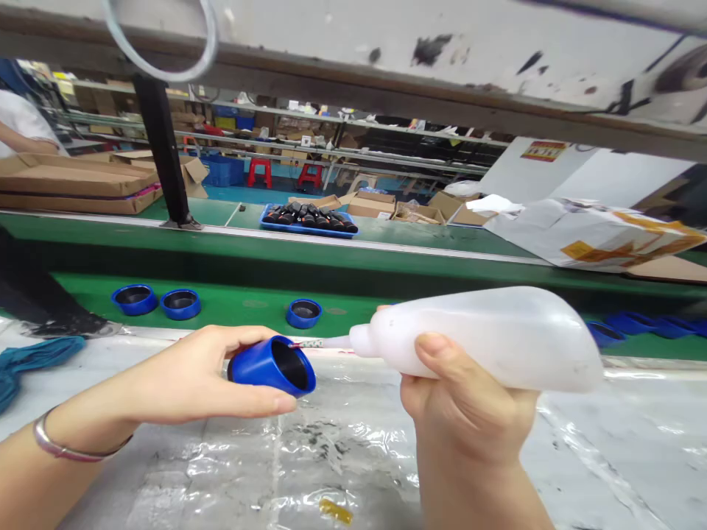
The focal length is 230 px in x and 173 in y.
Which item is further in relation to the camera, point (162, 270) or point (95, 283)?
point (162, 270)

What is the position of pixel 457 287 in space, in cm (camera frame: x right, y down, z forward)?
(31.2, 9.4, 84.0)

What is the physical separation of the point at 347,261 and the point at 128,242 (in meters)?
0.582

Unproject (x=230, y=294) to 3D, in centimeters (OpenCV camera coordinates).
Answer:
(-24.3, 7.9, 41.9)

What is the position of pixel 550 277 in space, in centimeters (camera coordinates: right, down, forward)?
(61.6, 5.7, 95.6)

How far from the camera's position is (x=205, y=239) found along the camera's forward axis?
574 mm

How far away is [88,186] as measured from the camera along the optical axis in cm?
47.2

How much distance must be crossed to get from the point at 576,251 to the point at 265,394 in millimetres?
1150

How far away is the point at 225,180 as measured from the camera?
3.010 meters

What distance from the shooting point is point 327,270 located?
2.128 feet

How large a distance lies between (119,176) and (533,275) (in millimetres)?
1454

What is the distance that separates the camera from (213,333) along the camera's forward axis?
0.506 feet

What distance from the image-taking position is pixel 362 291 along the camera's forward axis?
0.688 meters

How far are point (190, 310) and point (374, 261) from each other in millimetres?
522

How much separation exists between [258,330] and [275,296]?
276 millimetres

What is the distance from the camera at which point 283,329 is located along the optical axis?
39.5 cm

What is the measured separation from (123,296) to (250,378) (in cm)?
35.6

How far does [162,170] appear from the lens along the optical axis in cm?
43.6

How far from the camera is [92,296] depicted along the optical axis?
0.310m
